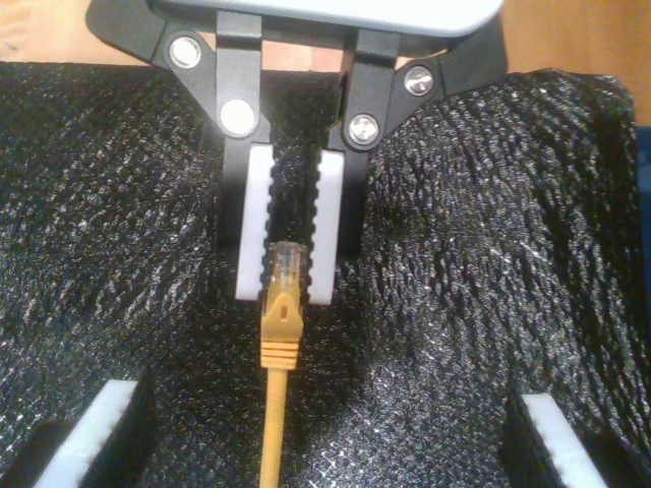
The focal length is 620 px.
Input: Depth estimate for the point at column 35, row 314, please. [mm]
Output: It's 436 mm away.
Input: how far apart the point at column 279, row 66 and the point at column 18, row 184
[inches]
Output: Around 9.6 in, point to point.
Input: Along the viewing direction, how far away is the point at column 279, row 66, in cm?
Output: Roughly 57.0 cm.
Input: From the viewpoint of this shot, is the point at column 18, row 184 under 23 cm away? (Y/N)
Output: N
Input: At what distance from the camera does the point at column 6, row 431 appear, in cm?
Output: Somewhere near 42.0 cm.
